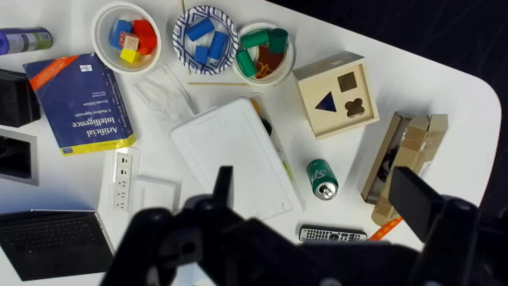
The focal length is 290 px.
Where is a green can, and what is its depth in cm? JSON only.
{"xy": [319, 172], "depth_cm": 75.4}
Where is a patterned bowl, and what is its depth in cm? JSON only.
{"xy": [181, 44], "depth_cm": 69.1}
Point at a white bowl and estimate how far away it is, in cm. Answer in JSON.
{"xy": [105, 52], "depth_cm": 67.6}
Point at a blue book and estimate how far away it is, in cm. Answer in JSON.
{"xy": [79, 103], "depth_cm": 71.7}
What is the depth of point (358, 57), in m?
0.624
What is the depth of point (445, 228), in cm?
9.4
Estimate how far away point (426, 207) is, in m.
0.126
